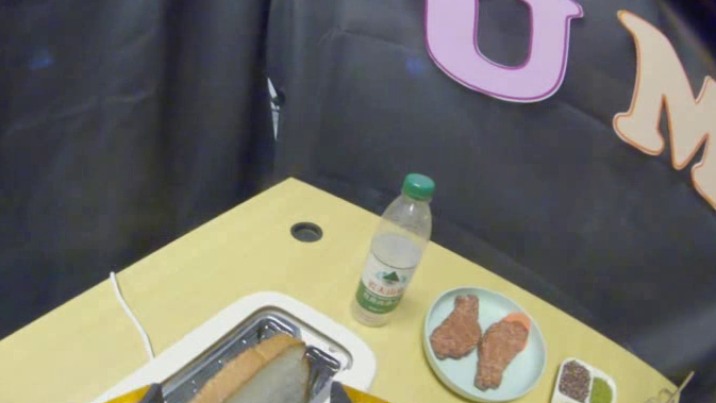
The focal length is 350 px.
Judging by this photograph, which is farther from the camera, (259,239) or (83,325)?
(259,239)

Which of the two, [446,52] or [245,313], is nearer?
[245,313]

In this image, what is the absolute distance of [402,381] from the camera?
0.375m

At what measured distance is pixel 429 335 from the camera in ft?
1.410

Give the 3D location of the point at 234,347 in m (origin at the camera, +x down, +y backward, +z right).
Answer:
(0.112, -0.204, -0.079)

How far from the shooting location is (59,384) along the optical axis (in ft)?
0.759

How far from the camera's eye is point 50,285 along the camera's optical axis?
0.485 m

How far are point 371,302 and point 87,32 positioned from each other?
681mm

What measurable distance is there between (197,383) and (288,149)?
0.703 meters

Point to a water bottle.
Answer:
(393, 254)

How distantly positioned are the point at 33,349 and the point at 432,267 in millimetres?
630

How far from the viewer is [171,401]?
15.2cm

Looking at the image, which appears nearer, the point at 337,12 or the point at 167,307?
the point at 167,307

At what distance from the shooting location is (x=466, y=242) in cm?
73.6

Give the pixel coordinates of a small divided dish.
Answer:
(582,402)

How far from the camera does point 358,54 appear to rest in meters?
0.678

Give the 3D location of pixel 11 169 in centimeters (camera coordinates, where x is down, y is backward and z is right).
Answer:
(-9.8, -37.0, -56.4)

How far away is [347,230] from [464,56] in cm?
44.8

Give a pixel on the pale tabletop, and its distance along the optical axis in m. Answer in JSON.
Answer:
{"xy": [220, 266], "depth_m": 0.490}

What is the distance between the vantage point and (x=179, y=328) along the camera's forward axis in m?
0.369
